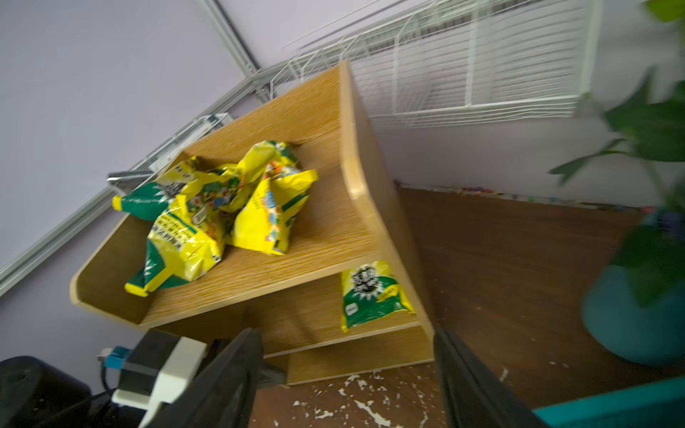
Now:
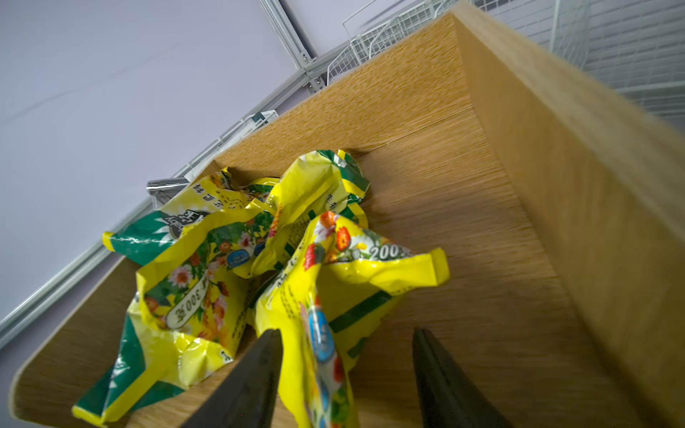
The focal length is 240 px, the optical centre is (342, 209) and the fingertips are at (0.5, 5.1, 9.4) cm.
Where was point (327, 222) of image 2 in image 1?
[272, 164]
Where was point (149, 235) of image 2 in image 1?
[150, 197]
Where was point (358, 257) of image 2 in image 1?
[285, 175]
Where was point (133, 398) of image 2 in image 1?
[160, 281]
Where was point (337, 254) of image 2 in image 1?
[276, 174]
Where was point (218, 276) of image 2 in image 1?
[209, 212]
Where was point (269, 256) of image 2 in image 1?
[240, 200]
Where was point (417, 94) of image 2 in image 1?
[327, 108]
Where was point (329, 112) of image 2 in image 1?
[272, 117]
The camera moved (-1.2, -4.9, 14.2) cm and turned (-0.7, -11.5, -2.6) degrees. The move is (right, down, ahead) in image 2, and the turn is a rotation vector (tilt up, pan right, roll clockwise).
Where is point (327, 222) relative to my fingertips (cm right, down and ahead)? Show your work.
Match in image 1: (272, 164)
Lens distortion: small, but non-square pixels can throw off triangulation
Estimated depth ≈ 9.1 cm
Right of the camera = (x − centre x) × depth / focal length = (327 − 342) × 9.1 / 240 = -0.6 cm
Down from the camera = (y − centre y) × depth / focal length = (222 − 209) × 9.1 / 240 = 0.5 cm
From the fingertips = (right, down, depth) − fingertips = (-0.6, 0.5, 9.1) − (0.5, 5.1, 9.4) = (-1.1, -4.6, -0.3) cm
Between the fingers? no
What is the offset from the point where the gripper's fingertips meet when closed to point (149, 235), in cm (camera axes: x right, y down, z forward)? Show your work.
Match in image 1: (150, 197)
Lens distortion: small
Without the rotation = (150, 197) rotated by (0.7, 11.5, 2.6) degrees = (219, 189)
Disparity in x = 219 − 149 = 70 px
Pixels from centre = 219 − 342 = -123 px
Depth = (focal length × move right − pixels from centre × move ahead) / disparity = (240 × (-1.2) − (-123) × 14.2) / 70 = (-288 − (-1746.6)) / 70 = 1458.6 / 70 = 20.8 cm
Right of the camera ≈ -16.8 cm
Down from the camera ≈ 2.1 cm
From the fingertips = (right, down, depth) − fingertips = (-16.8, 2.1, 20.8) − (0.5, 5.1, 9.4) = (-17.3, -3.0, 11.4) cm
Between the fingers? no
